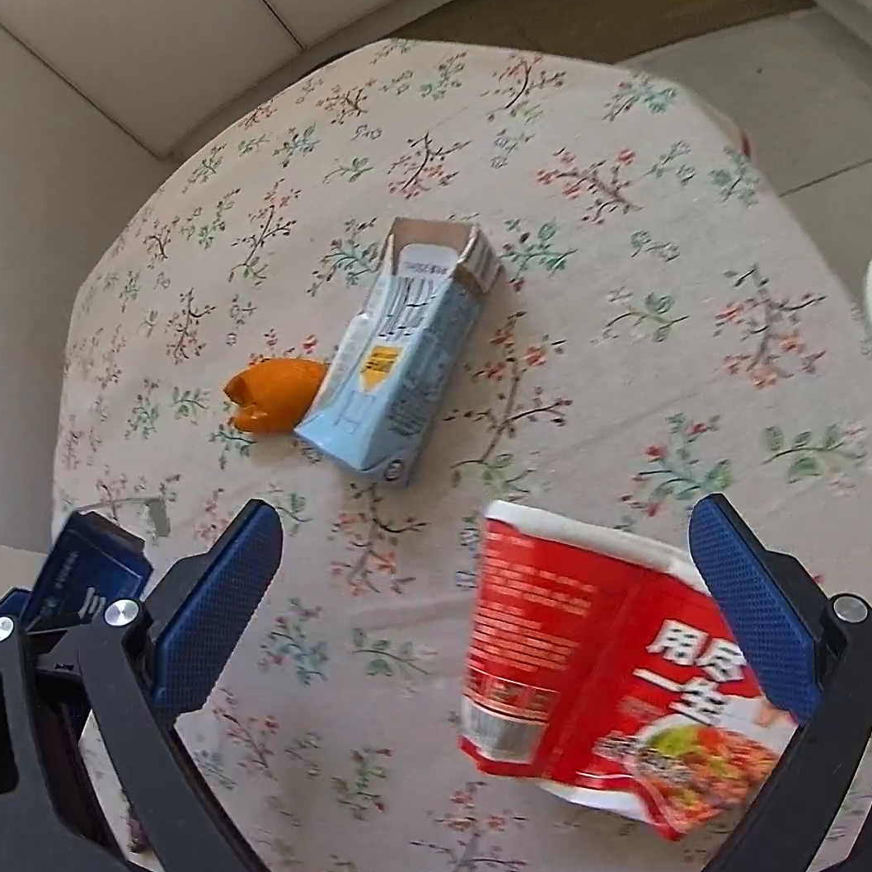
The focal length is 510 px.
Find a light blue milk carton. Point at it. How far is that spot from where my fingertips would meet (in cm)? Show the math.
Where the fingertips would meet: pixel (490, 504), depth: about 12.9 cm
Light blue milk carton: pixel (373, 408), depth: about 20.6 cm
Ahead = object depth - fingertip depth = 20.6 - 12.9 = 7.7 cm
Right of the fingertips: about -4.7 cm
Down from the fingertips: about -1.8 cm
Straight-line distance = sqrt(ahead^2 + right^2 + down^2) = sqrt(7.7^2 + (-4.7)^2 + (-1.8)^2) = 9.2 cm
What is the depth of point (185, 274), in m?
0.336
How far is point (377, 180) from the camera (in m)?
0.302
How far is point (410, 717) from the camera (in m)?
0.187
